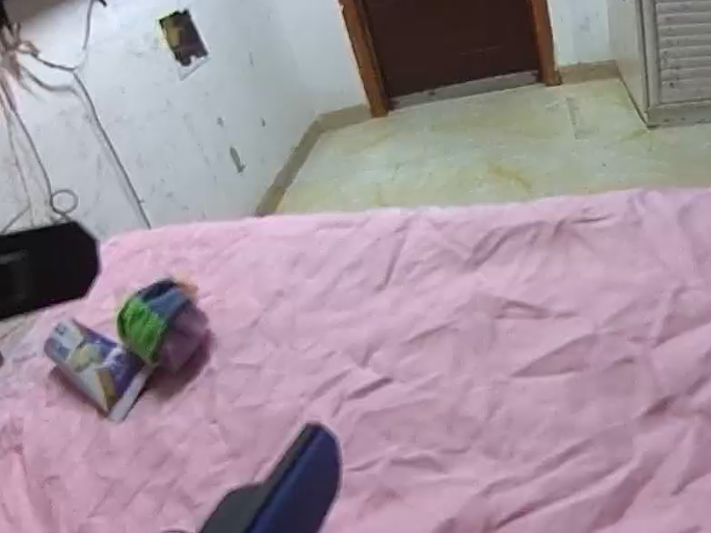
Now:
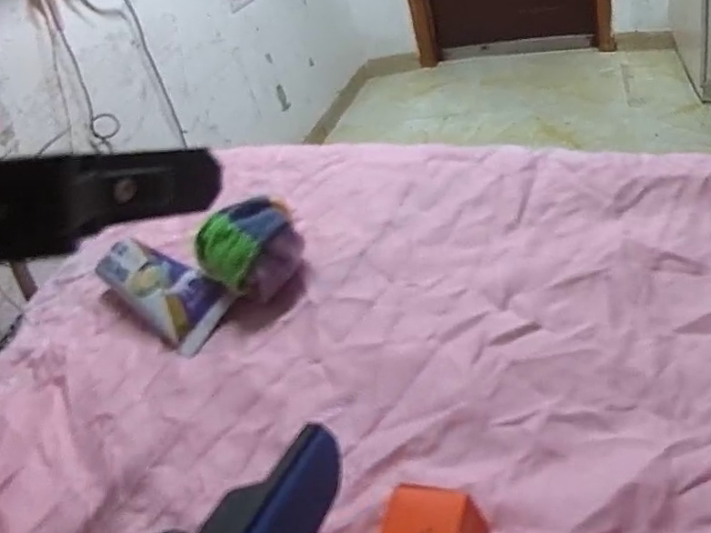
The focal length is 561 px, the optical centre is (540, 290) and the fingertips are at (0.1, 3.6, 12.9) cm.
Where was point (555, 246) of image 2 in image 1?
[415, 302]
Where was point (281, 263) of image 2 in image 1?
[185, 337]
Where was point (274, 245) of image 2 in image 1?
[178, 321]
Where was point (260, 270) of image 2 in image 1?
[168, 344]
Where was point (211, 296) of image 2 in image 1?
[133, 369]
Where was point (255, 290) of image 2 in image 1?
[166, 362]
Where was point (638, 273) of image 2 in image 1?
[483, 323]
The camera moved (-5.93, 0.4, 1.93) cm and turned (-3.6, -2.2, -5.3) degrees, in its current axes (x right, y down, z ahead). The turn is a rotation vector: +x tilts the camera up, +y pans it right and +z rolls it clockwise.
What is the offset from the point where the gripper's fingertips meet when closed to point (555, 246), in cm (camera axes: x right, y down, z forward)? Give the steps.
Same point in image 1: (415, 302)
Lens distortion: small
Corrected for the turn = (415, 302) rotated by (3.6, 2.2, 5.3) degrees = (438, 256)
Shift in x = 438 - 555 = -117 px
Pixels from centre = 438 - 540 = -102 px
Depth = (focal length * move right - pixels from centre * move ahead) / shift = (561 * (-5.93) - (-102) * 1.93) / (-117) = (-3326.73 - (-196.86)) / (-117) = -3129.87 / (-117) = 26.8 cm
Right of the camera = (x - centre x) * depth / focal length = (555 - 540) * 26.8 / 561 = 0.7 cm
Down from the camera = (y - centre y) * depth / focal length = (246 - 290) * 26.8 / 561 = -2.1 cm
Offset = (right, down, depth) - fingertips = (0.7, -2.1, 26.8) - (0.1, 3.6, 12.9) = (0.6, -5.7, 13.9) cm
Between the fingers? no
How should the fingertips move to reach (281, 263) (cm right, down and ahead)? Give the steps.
Same point in image 1: (185, 337)
Lens distortion: too large to triangulate
Depth by eye: about 25.0 cm
Right of the camera: about -12.5 cm
Down from the camera: about -1.3 cm
Offset = (right, down, depth) - fingertips = (-12.5, -1.3, 25.0) - (0.1, 3.6, 12.9) = (-12.6, -4.9, 12.1) cm
Between the fingers? no
